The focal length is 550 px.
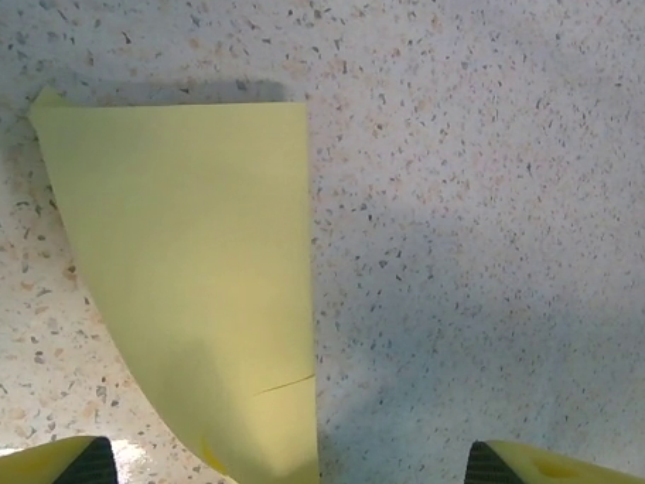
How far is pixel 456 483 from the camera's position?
0.285 metres

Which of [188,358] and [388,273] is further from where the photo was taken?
[388,273]

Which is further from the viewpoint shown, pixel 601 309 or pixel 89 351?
pixel 601 309

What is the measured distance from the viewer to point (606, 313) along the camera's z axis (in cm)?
37.2

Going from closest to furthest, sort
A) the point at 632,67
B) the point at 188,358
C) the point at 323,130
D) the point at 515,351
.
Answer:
the point at 188,358 → the point at 323,130 → the point at 515,351 → the point at 632,67

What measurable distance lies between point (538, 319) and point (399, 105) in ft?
0.532

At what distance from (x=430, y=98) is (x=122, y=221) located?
141mm

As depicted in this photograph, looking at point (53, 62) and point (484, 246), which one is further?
point (484, 246)

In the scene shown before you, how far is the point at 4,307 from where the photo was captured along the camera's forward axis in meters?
0.139

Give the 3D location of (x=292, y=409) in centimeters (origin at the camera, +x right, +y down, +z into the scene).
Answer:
(-1.2, 6.4, 20.7)

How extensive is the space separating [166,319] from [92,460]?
0.287 ft

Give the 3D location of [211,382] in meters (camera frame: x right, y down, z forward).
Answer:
(-0.038, 0.048, 0.183)

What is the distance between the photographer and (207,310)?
17.8 cm

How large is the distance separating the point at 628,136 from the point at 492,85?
14.8 centimetres

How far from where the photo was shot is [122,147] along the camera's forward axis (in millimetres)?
153

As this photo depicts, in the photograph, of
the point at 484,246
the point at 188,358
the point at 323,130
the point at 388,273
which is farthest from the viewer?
the point at 484,246

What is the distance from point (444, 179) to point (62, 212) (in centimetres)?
16.3

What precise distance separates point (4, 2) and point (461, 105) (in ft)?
0.598

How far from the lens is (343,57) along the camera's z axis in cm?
20.3

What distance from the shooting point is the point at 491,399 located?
297 mm

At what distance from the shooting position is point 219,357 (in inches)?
7.21

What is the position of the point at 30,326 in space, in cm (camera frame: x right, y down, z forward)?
(-8.0, 2.3, 14.3)

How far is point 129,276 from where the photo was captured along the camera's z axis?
0.159 metres
